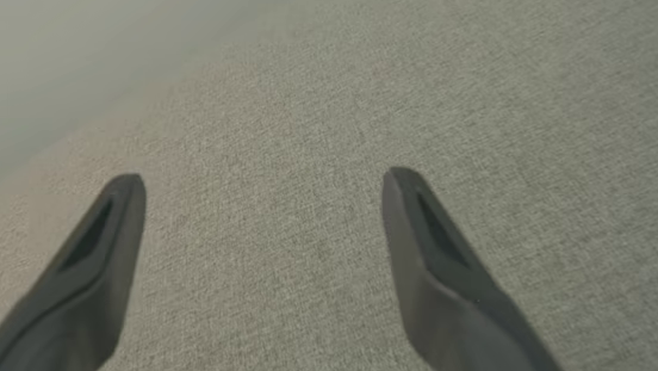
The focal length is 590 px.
Depth reading at the spot at column 310, row 249?
A: 25.0 centimetres
B: 11.6 centimetres

A

How far is the spot at column 485, row 36 from me, looking through this camera?
A: 57.3 centimetres
B: 28.4 centimetres
C: 14.1 centimetres
D: 7.0 centimetres

B

what is distance of the spot at column 33, row 335 to the camera
A: 3.4 centimetres
B: 15.8 centimetres
C: 1.6 centimetres
D: 7.4 centimetres

D

So how far is the spot at column 310, row 249 from the spot at column 496, row 369?
A: 17.7 centimetres
B: 26.2 centimetres
C: 8.2 centimetres
D: 12.0 centimetres

A

